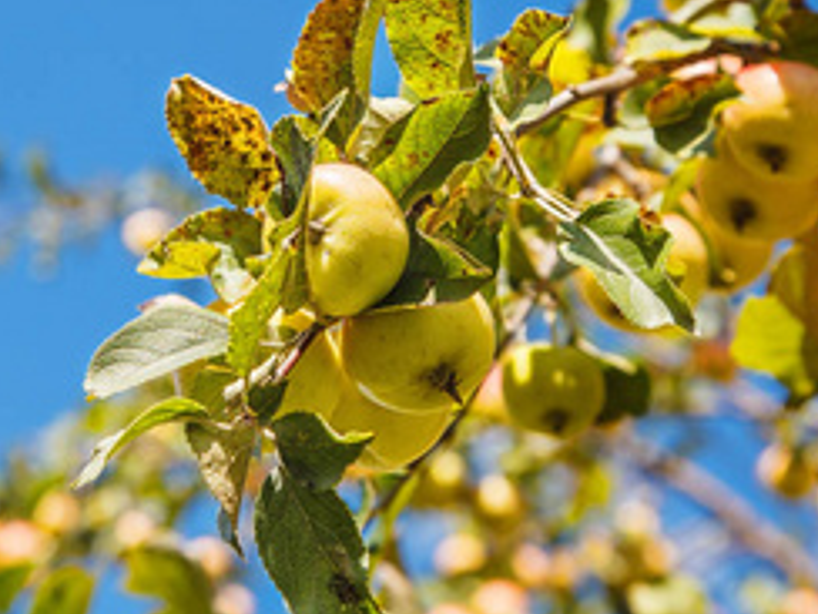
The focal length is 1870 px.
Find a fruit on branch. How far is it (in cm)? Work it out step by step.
Location: (353, 239)
Endpoints: (350, 166), (353, 313)
Span in pixels = sqrt((353 - 350)^2 + (313 - 166)^2) = 147 px
Physical span ≈ 4.2 cm
Distance from the camera = focal length * physical span / span in pixels = 1870 * 4.2 / 147 = 53.4 cm
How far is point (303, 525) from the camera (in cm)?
54.3
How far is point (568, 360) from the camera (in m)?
0.801
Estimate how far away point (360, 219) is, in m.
0.536
